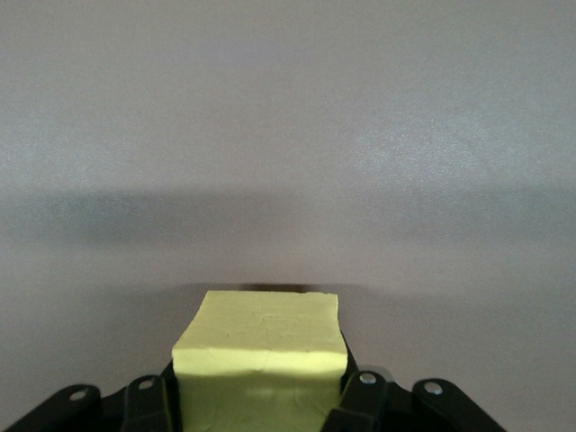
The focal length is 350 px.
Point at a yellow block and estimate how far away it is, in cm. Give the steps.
Pixel: (261, 357)
Edge pixels: (174, 361), (346, 361)
Span in the image = 346 − 174 = 172 px
Real span ≈ 5.6 cm
Distance = focal length × real span / span in the image = 350 × 5.6 / 172 = 11.4 cm
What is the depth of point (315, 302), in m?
0.149
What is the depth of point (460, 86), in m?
0.182
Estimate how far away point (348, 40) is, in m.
0.180
